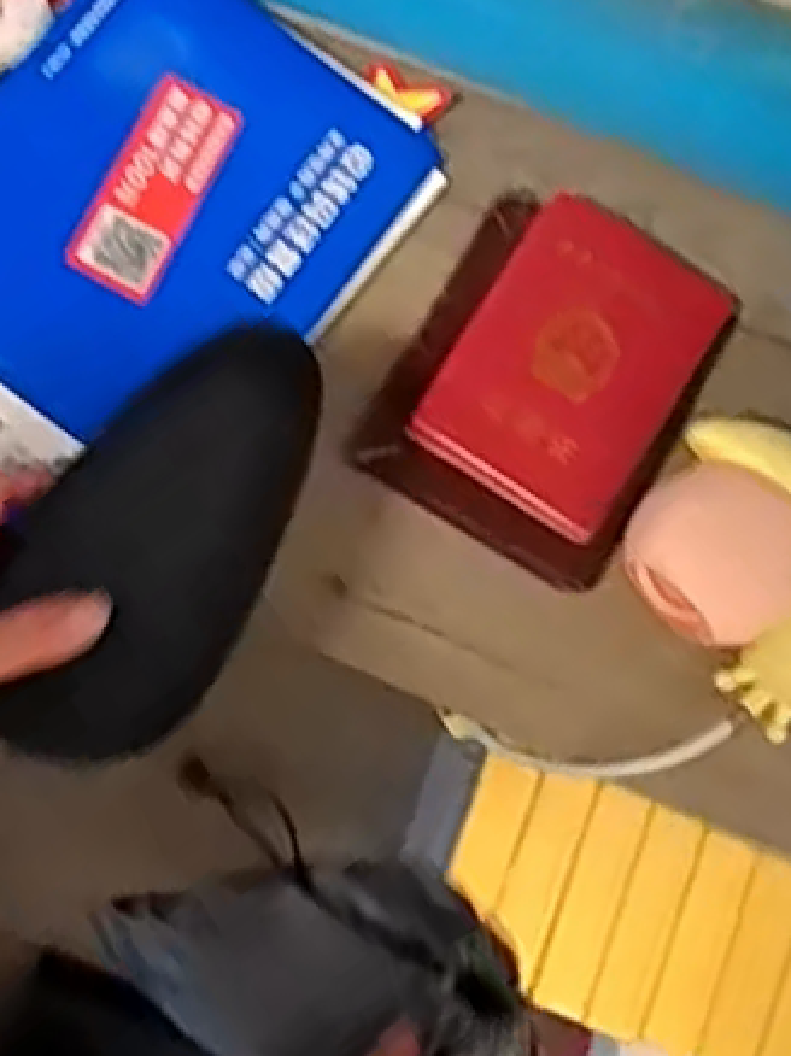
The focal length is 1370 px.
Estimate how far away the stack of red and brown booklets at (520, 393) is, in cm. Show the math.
Endpoints: (638, 225), (455, 529)
Physical size ≈ 15.7 cm
Apparent size = √((638 − 455)² + (529 − 225)²) = 355 px
Distance = focal length × physical size / apparent size = 1370 × 15.7 / 355 = 60.6 cm
